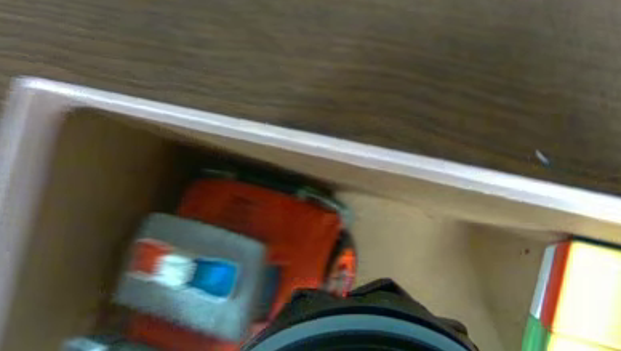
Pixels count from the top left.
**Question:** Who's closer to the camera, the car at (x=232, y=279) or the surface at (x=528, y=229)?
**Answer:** The car at (x=232, y=279).

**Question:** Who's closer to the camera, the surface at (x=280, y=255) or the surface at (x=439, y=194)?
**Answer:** The surface at (x=439, y=194).

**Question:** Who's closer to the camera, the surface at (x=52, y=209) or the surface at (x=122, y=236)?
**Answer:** The surface at (x=52, y=209).

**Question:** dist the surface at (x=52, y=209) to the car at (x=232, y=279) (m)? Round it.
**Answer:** 0.05 m.

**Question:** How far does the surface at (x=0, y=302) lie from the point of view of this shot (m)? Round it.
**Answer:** 0.13 m.

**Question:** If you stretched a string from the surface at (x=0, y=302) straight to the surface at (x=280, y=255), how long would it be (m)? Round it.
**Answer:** 0.07 m.

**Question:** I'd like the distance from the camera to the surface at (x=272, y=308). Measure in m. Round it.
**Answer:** 0.15 m.

